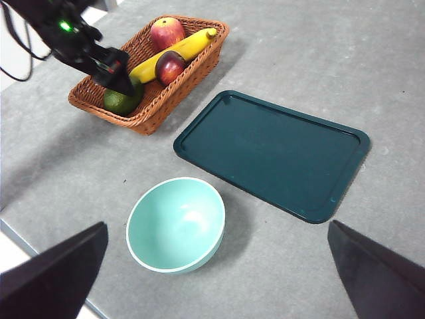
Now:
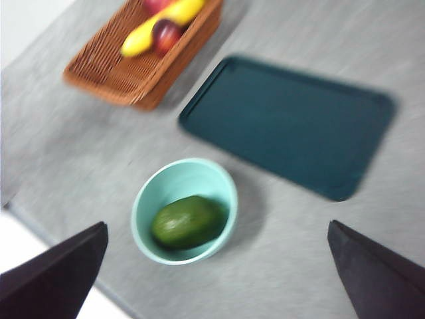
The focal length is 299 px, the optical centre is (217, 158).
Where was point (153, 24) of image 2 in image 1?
[158, 58]
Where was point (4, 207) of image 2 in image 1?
out of view
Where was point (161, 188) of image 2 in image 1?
[155, 203]
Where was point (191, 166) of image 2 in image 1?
[184, 184]
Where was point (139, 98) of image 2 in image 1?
[140, 122]
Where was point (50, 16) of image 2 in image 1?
hidden
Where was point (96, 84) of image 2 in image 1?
[98, 107]
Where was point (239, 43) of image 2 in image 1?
[234, 80]
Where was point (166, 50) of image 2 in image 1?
[169, 81]
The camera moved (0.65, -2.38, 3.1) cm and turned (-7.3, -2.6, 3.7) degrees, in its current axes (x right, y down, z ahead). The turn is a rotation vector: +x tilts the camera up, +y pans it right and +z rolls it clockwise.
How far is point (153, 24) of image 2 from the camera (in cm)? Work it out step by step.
Same point in image 1: (158, 58)
Lens distortion: small
Without the rotation = (158, 58) rotated by (7.3, 2.6, -3.7) degrees = (161, 18)
Disparity in x = 161 − 153 = 8 px, too small to triangulate
Depth ≈ 50.4 cm
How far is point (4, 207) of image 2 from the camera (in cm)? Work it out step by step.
Same point in image 1: out of view, so can't triangulate
Depth ≈ 48.0 cm
